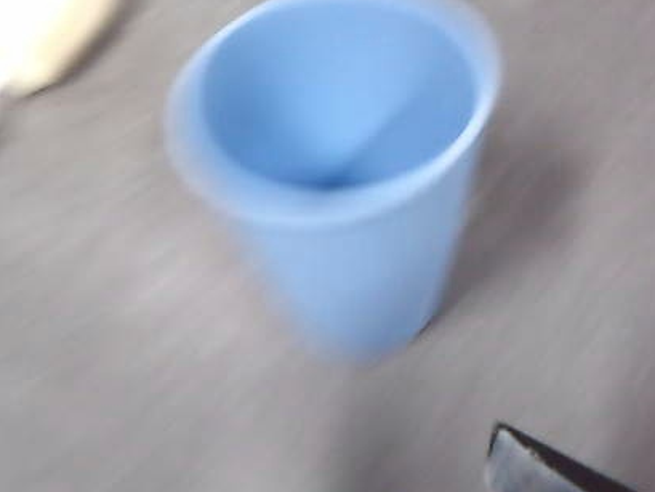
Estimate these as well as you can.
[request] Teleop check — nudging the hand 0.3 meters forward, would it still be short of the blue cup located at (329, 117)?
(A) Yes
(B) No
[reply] (B)
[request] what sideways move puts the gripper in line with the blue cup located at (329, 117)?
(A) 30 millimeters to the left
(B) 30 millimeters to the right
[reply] (B)
